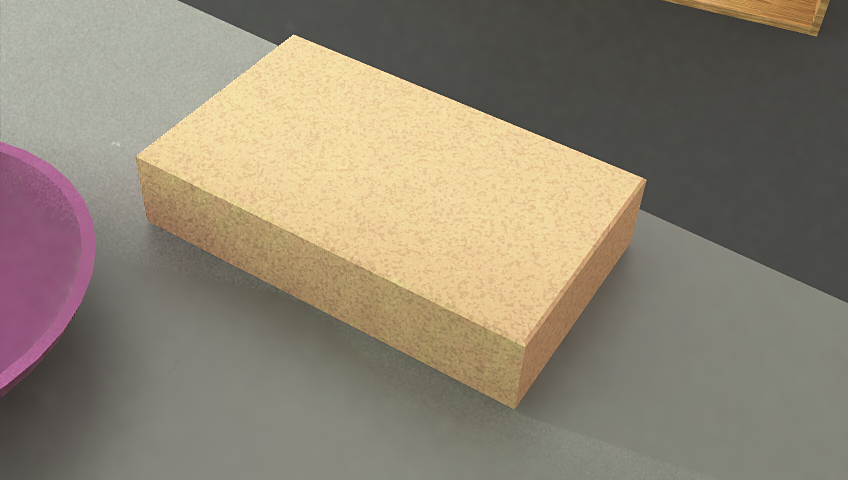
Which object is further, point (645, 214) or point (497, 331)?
point (645, 214)

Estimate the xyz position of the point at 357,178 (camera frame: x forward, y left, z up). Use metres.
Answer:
(0.254, 0.016, 0.014)

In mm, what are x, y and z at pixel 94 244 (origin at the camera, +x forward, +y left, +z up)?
(235, 72, -1)

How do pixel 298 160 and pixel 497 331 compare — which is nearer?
pixel 497 331

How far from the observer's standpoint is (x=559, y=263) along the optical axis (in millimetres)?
237

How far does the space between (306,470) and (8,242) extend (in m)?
0.093

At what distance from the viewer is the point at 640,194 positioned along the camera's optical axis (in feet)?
0.855

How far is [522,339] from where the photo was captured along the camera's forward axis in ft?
0.726

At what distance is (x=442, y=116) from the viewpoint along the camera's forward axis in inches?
10.72

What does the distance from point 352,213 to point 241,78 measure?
0.058 metres

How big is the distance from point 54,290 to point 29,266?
14mm

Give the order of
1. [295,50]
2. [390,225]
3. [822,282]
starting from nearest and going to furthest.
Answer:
[390,225], [295,50], [822,282]

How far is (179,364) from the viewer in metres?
0.241

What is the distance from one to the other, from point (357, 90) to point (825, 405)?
0.446 ft

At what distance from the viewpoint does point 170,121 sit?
30.2cm

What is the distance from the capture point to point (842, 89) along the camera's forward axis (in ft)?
6.344

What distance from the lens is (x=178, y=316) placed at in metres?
0.251

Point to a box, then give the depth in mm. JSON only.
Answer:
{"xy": [396, 211], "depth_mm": 247}
